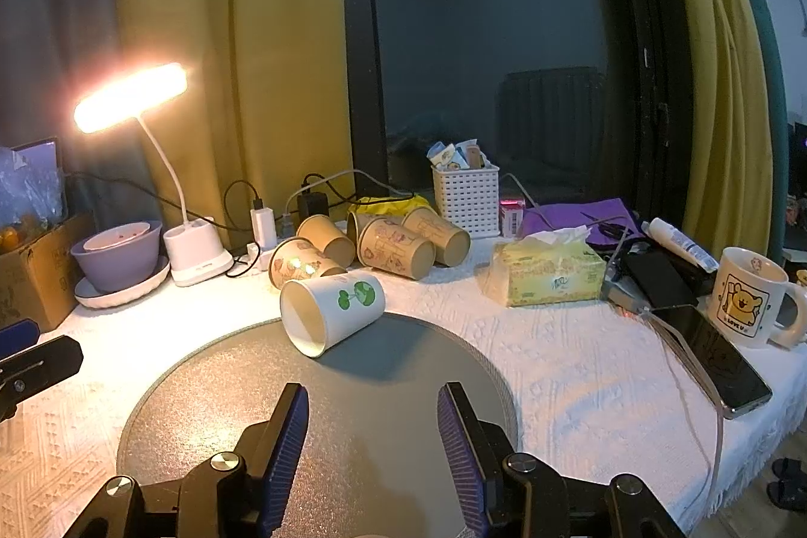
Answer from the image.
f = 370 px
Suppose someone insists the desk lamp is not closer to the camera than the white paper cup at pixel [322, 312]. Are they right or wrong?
right
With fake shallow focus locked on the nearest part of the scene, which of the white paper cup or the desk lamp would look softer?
the desk lamp
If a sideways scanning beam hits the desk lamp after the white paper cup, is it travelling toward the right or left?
left
